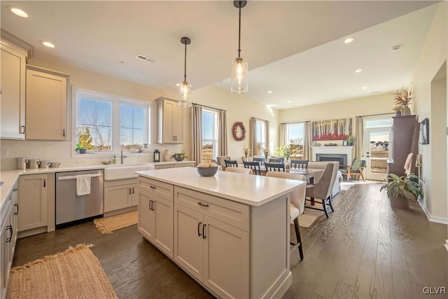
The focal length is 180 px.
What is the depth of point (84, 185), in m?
2.914
